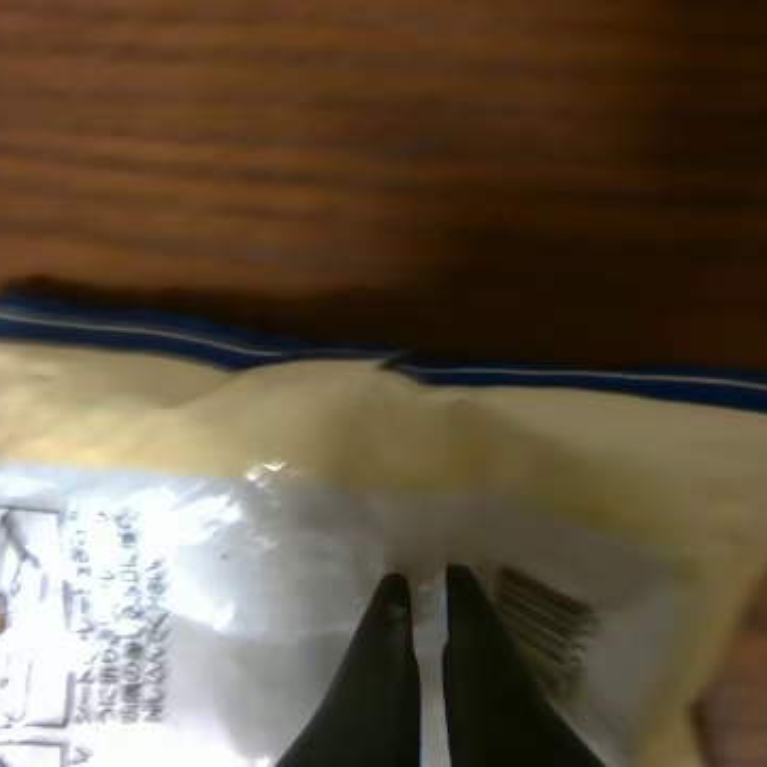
- need to line up on the bag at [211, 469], how much each way
Report lengths in centimetres. No need to be exact. Say it as you would aloud.
- Left three centimetres; up two centimetres
- How far should you strafe to line up with the small barcode, in centimetres? No need to be exact. Say it as you would aloud.
- Right two centimetres
